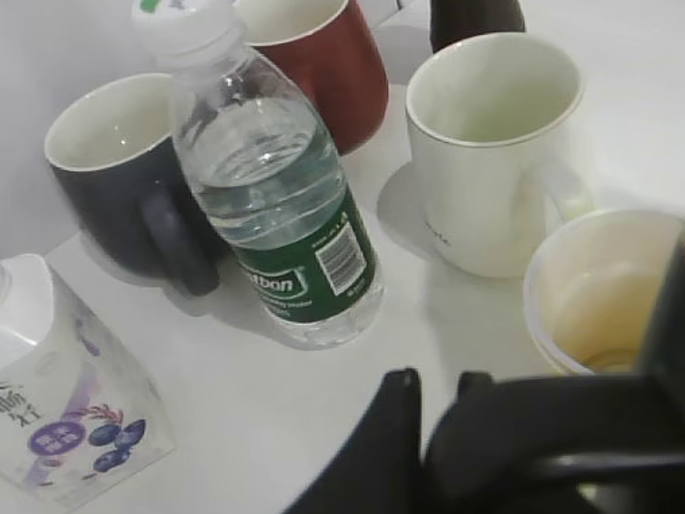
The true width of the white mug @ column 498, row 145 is 0.07 m.
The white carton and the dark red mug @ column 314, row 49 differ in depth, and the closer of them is the white carton.
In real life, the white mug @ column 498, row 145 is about 0.12 m long.
